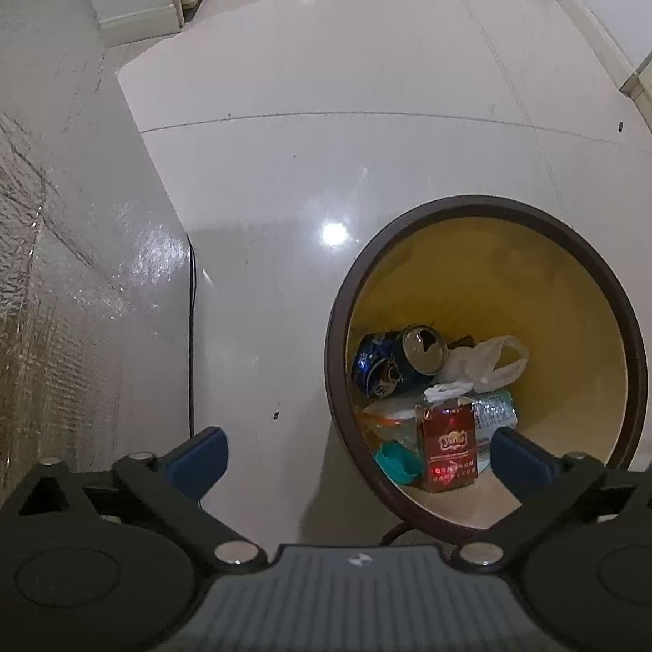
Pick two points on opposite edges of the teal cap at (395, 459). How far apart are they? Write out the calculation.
Physical span ≈ 5.0 cm
Endpoints: (380, 447), (417, 477)
Span in the image = √((417 − 380)² + (477 − 447)²) = 48 px
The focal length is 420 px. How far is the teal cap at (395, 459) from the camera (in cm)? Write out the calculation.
Distance = focal length × physical span ÷ span in the image = 420 × 5.0 ÷ 48 = 43.8 cm
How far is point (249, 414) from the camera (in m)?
0.481
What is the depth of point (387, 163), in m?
0.598
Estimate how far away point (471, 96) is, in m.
0.669
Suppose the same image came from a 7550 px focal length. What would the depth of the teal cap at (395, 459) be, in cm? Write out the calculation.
Distance = focal length × physical span ÷ span in the image = 7550 × 5.0 ÷ 48 = 786.5 cm
